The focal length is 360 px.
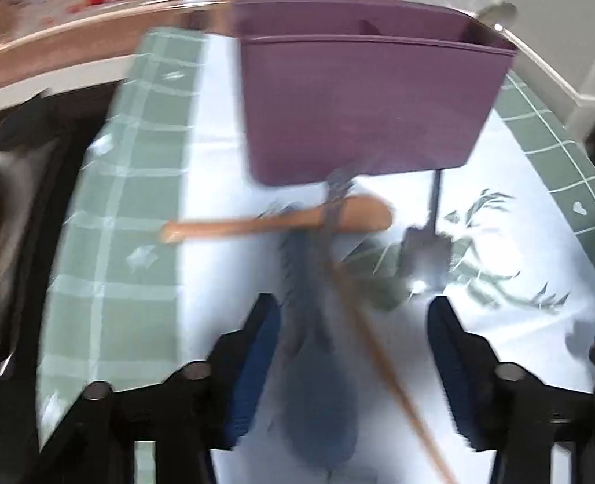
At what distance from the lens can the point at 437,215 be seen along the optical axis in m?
0.236

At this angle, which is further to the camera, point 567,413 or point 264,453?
point 264,453

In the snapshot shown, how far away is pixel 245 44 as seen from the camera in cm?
16.0

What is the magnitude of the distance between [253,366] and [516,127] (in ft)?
1.126

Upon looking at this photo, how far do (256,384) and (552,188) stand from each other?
12.00 inches

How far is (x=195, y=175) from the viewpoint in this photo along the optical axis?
24.8 centimetres

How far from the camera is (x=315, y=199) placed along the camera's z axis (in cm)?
24.2

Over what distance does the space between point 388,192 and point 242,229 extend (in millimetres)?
106

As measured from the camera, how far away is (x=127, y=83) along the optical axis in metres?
0.277

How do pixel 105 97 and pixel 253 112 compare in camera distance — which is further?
pixel 105 97

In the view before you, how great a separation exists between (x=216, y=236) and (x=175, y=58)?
0.706 feet

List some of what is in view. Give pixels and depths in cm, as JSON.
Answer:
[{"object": "wooden chopstick", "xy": [403, 400], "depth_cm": 16.8}, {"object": "dark blue spoon", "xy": [315, 371], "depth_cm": 17.7}, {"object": "wooden spoon", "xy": [286, 222], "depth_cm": 22.5}, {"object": "purple utensil holder", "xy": [367, 99], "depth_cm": 19.4}, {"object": "metal spoon", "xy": [425, 256], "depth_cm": 21.8}]

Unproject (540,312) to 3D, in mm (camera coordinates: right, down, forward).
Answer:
(159, 51, 194)

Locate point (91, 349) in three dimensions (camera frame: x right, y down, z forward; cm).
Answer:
(-11.3, 5.9, 16.4)

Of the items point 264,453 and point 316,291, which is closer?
point 264,453

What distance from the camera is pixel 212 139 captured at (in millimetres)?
268

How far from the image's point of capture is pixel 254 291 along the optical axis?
0.666ft

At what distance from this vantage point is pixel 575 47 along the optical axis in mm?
254
